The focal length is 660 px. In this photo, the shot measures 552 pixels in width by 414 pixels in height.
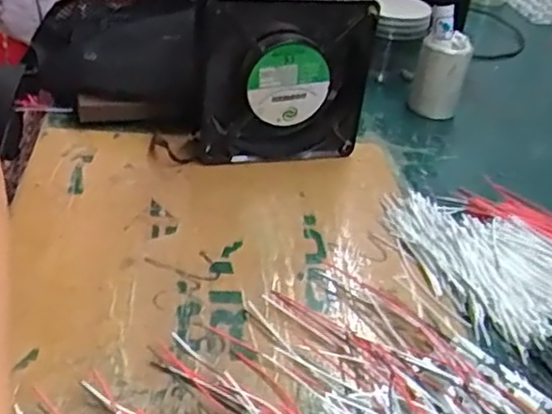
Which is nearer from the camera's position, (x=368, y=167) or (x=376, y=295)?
(x=376, y=295)

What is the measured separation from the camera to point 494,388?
1.044 feet

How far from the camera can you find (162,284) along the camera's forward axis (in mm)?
365

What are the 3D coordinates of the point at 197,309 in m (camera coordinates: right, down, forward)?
(-0.042, 0.055, 0.352)

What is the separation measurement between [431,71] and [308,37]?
129 millimetres

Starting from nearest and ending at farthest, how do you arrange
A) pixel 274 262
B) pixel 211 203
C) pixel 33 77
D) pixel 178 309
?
pixel 178 309
pixel 274 262
pixel 211 203
pixel 33 77

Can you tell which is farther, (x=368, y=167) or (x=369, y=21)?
(x=368, y=167)

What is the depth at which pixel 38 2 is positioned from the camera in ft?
4.133

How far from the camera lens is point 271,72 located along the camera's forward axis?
445 millimetres

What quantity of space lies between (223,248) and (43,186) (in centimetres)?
13.2

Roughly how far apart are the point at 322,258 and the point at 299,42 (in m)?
0.146

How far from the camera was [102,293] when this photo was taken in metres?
0.355

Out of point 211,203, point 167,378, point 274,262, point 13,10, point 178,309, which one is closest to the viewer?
point 167,378

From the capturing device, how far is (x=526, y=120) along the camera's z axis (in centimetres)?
57.9

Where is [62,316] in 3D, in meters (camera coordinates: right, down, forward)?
(-0.111, 0.057, 0.341)

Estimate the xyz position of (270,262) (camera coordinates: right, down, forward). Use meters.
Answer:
(-0.003, 0.033, 0.394)

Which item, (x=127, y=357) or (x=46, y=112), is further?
(x=46, y=112)

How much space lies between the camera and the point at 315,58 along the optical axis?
44.4cm

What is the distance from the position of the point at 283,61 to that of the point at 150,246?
0.504 feet

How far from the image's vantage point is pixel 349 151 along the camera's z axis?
49.9cm

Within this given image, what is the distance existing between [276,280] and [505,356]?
130mm

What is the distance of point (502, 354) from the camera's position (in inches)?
13.58

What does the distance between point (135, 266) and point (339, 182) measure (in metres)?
0.170
